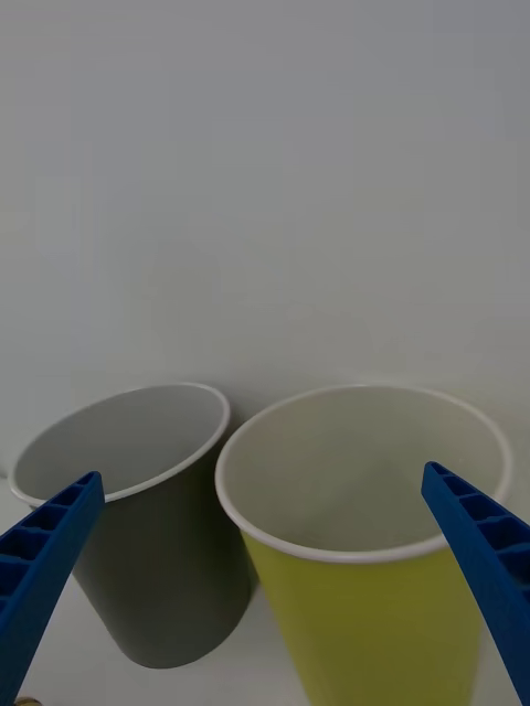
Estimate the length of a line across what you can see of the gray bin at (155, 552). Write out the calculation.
Physical span ≈ 28.6 cm
Edge pixels: (92, 404), (239, 621)
Span in the image = sqrt((239 - 92)^2 + (621 - 404)^2) = 262 px
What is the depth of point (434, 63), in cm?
30.9
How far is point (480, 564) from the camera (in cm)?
10.3
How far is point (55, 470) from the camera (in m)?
0.446
